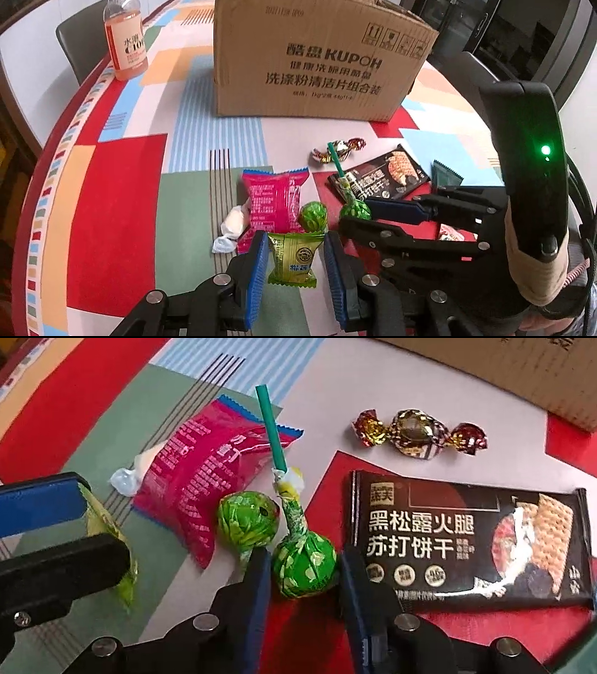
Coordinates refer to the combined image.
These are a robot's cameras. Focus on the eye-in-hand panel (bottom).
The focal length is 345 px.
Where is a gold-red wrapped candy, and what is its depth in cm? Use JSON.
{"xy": [419, 433], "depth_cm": 14.6}
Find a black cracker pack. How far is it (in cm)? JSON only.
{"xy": [463, 543], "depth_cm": 12.2}
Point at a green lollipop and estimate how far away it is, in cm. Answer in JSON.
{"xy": [303, 560], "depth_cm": 10.9}
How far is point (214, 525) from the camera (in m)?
0.14
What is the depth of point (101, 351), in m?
0.23
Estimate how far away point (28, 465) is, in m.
0.18
